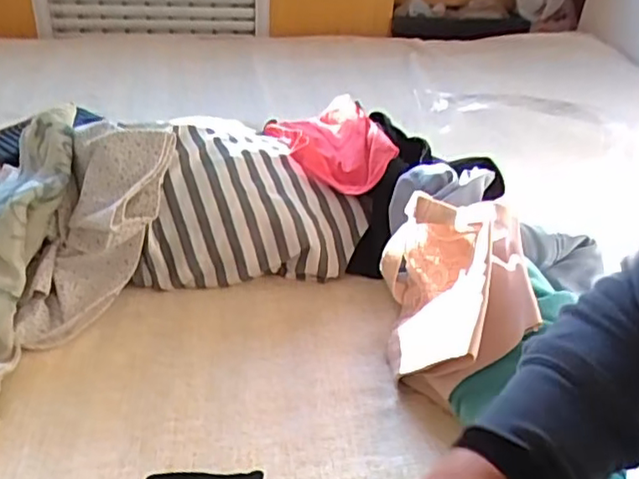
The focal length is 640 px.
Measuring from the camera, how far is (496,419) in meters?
0.357

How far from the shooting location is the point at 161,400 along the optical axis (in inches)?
24.69

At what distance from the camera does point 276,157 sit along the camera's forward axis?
79.2cm

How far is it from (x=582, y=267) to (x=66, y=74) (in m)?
0.959

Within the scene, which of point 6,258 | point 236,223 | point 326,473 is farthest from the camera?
point 236,223

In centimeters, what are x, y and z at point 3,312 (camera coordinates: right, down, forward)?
(-31.4, 7.3, 63.5)

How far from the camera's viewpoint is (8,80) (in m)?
1.093

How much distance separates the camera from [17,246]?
0.649m

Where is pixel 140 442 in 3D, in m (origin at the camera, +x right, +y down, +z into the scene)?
(-0.166, 0.188, 0.592)

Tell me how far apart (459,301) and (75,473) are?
0.386m

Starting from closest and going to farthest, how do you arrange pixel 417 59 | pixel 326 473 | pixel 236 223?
pixel 326 473 < pixel 236 223 < pixel 417 59

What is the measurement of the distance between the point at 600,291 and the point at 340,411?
1.054 feet

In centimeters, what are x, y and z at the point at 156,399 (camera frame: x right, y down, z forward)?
(-16.0, 15.7, 62.9)

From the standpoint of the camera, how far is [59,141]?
0.687 meters

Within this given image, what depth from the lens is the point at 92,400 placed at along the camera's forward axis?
0.623m

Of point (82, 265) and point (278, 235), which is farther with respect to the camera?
point (278, 235)

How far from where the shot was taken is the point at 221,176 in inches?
29.64

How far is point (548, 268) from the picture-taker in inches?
28.04

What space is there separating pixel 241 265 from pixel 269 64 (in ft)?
1.873

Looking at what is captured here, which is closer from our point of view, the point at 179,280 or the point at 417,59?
the point at 179,280

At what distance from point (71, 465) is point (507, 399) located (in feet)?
1.302

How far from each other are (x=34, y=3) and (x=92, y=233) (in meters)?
1.054

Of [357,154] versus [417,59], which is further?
[417,59]
